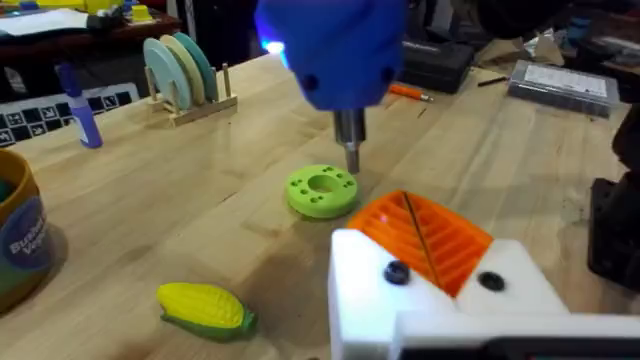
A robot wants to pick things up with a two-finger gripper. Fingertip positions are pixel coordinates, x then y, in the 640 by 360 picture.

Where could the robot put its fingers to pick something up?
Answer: [[189, 359], [203, 279]]

